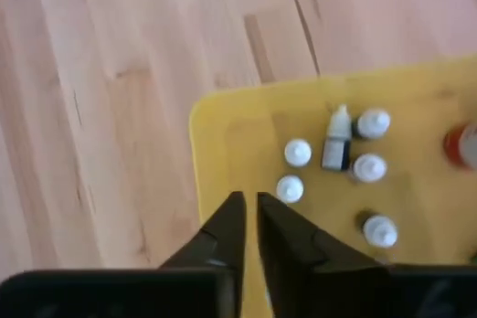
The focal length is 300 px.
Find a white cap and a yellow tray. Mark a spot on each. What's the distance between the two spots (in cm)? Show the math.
White cap: at (290, 185), depth ≈ 19.4 cm
Yellow tray: at (449, 205), depth ≈ 21.2 cm
Gap across the image ≈ 12.0 cm
Depth gap = 21.2 − 19.4 = 1.8 cm
Total distance = √(gap across the image² + depth gap²) = √(12.0² + 1.8²) = 12.1 cm
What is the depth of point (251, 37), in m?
0.242
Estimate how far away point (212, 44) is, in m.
0.249
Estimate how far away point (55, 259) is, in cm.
27.3
